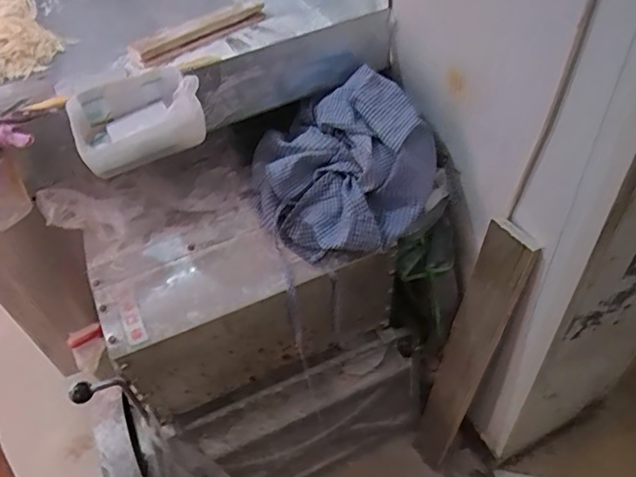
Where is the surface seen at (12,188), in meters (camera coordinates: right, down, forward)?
(-0.383, -0.063, 0.648)

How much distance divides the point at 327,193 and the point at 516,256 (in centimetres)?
28.4

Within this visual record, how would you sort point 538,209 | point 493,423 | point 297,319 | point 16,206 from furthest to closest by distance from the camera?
point 493,423 > point 538,209 > point 297,319 > point 16,206

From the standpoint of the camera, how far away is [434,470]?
122.4cm

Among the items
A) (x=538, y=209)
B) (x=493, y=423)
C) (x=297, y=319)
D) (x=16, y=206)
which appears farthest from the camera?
(x=493, y=423)

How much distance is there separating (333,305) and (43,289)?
0.709 meters

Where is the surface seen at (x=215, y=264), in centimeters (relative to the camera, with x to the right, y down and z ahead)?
(-15.0, 3.7, 75.4)

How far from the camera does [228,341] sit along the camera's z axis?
2.580ft

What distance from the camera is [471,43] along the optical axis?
1.754 ft

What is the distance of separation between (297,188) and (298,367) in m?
0.376

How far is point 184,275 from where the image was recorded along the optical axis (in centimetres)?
75.6

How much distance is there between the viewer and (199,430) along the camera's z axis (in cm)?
99.6

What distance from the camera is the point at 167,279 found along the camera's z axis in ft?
2.484

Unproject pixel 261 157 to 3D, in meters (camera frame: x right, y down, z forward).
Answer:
(-0.090, -0.128, 0.820)

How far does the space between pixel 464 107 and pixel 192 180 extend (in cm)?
43.4

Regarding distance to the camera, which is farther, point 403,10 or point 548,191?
point 548,191

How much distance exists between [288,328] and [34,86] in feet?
2.055

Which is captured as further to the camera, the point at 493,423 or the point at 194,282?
the point at 493,423

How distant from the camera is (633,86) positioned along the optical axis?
47.9cm

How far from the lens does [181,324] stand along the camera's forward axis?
0.729 metres

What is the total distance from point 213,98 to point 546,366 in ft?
2.144

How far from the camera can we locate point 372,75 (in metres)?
0.758

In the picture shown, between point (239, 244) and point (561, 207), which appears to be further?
point (561, 207)
